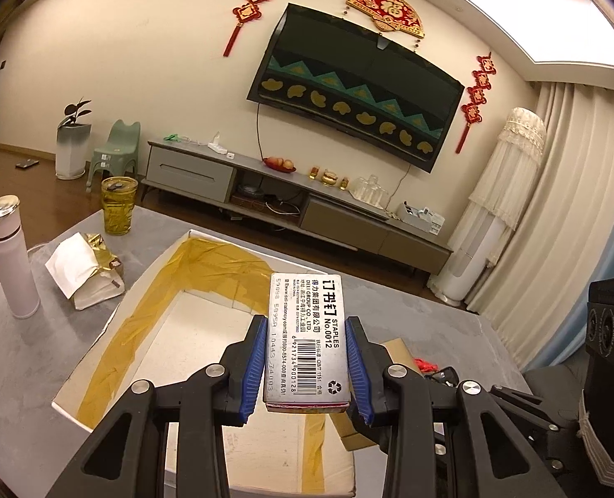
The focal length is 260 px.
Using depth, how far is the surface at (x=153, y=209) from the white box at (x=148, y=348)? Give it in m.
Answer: 1.53 m
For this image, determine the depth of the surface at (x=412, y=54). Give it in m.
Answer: 1.29 m
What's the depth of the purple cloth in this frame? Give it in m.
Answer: Can't see any purple cloth
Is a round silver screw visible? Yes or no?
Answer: Yes
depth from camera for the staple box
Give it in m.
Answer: 0.10 m
